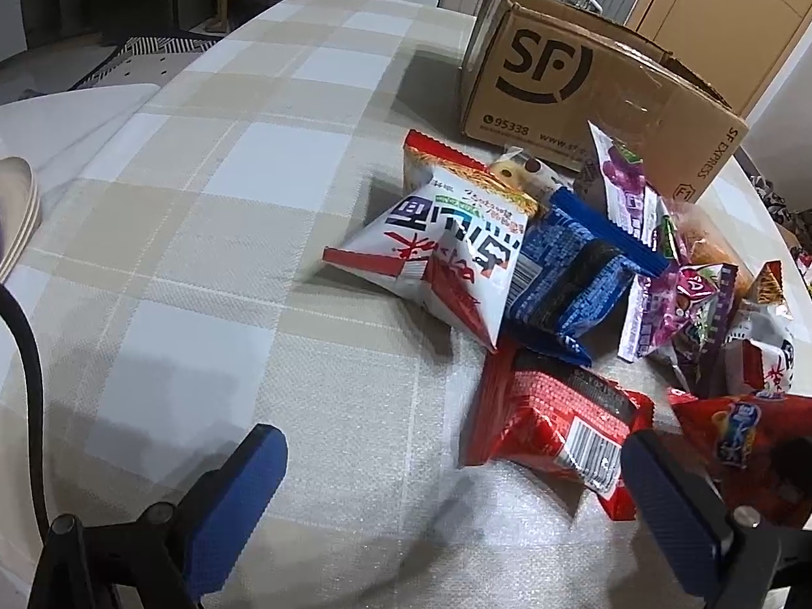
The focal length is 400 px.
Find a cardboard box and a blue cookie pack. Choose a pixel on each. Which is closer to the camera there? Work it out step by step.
Cardboard box: at (545, 67), depth ≈ 23.2 cm
Blue cookie pack: at (574, 267), depth ≈ 17.1 cm
Depths: 17.1 < 23.2
Answer: blue cookie pack
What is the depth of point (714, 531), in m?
0.059
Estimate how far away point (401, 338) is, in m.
0.190
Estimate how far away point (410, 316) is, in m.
0.197
